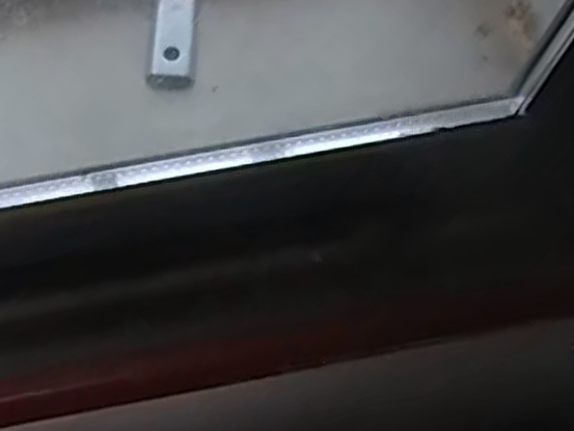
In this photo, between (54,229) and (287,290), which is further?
(287,290)

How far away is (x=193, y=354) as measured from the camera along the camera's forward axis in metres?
0.394

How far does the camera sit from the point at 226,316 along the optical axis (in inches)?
15.37

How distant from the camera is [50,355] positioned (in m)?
0.375

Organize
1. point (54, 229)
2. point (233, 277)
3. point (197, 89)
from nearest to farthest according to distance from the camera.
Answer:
1. point (54, 229)
2. point (233, 277)
3. point (197, 89)

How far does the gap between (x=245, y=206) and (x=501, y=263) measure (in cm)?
13.5

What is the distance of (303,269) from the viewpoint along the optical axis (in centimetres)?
39.1

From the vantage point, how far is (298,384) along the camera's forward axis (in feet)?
3.804

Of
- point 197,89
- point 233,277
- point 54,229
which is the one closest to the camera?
point 54,229

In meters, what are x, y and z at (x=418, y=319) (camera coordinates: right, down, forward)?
(0.064, 0.051, 0.430)

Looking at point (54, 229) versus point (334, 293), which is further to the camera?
point (334, 293)

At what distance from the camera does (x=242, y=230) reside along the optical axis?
378 mm

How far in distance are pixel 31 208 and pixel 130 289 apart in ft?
0.213

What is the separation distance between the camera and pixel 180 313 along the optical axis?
1.262 ft

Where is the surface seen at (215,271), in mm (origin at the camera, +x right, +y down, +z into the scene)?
(-33, 26, 383)

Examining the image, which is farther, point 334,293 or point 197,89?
point 197,89

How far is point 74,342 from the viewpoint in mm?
376

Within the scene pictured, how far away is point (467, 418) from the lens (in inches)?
45.14

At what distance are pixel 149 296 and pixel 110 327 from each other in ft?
0.076

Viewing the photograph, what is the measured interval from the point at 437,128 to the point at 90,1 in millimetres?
229

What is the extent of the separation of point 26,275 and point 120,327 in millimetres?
50

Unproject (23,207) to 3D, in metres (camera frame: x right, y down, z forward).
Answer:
(-0.108, -0.003, 0.332)

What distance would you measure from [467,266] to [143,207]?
162 mm
